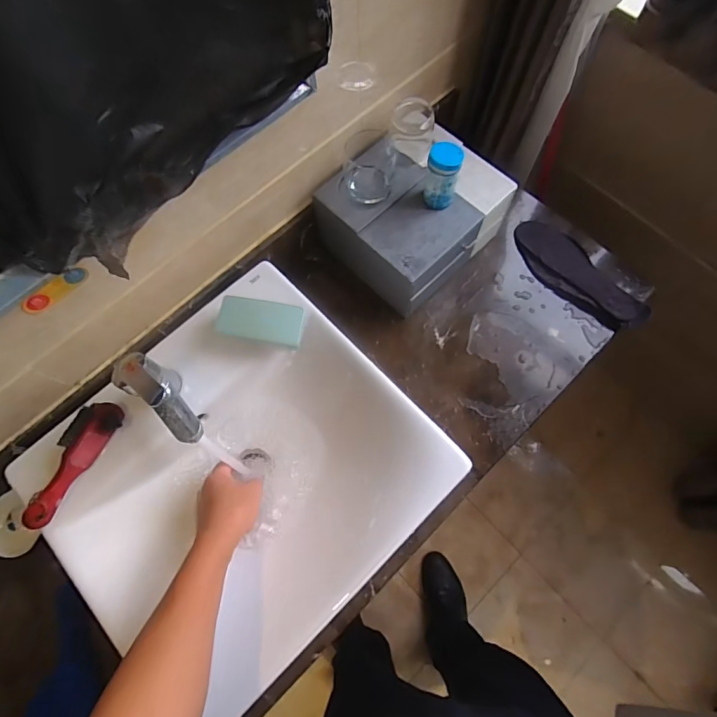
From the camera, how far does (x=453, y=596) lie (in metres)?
1.135

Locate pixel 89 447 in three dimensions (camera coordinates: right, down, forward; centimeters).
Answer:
(-34.7, 11.4, 54.6)

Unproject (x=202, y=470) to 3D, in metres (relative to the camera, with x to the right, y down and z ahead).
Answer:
(-0.231, 0.166, 0.627)

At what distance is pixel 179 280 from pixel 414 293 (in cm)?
36.0

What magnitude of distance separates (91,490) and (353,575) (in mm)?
355

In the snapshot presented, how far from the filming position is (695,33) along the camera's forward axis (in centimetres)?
66.4

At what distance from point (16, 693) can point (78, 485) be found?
0.341m

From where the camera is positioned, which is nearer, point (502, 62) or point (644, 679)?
point (502, 62)

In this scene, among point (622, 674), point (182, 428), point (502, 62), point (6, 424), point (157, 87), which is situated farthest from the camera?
point (622, 674)

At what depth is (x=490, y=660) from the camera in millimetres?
1018

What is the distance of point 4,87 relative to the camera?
1.026 ft

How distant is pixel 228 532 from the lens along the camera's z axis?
495mm

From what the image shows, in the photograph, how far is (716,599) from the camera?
1.232 m

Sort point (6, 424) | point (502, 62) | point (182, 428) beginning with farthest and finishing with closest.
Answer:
point (502, 62) > point (6, 424) > point (182, 428)

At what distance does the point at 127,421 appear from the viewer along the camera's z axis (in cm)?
57.1

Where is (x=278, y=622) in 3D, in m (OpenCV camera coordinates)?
(-0.097, 0.320, 0.514)

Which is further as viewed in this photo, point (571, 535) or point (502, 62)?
point (571, 535)

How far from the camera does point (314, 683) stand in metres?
1.102

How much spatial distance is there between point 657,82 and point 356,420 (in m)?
0.857

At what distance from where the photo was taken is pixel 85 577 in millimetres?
520

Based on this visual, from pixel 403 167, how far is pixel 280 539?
2.003 feet

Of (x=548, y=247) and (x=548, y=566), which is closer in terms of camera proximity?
(x=548, y=247)

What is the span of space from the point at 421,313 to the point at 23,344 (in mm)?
575
